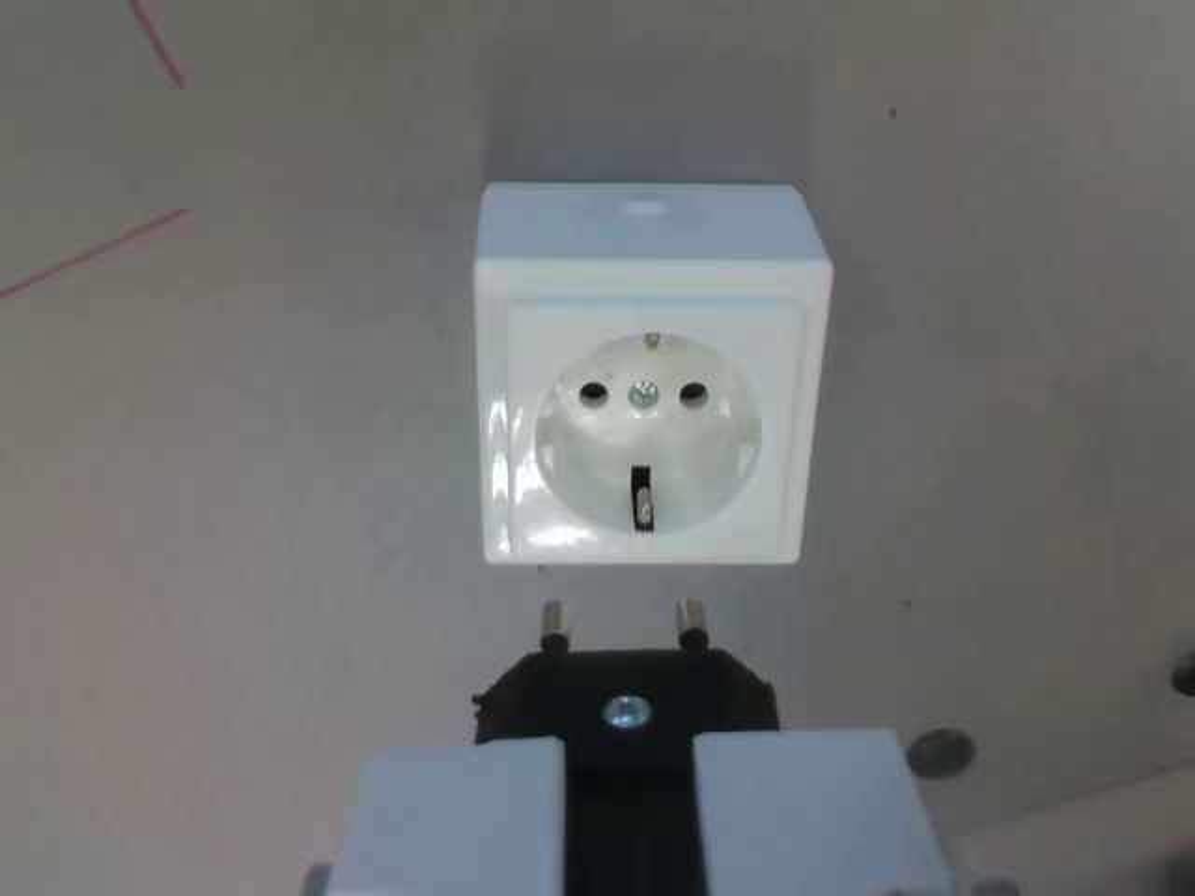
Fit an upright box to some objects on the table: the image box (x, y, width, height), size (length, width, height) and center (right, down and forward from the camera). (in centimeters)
1. white power socket: [474, 183, 359, 381], [6.0, 5.8, 5.3], [0.8, -1.7, 21.9] cm

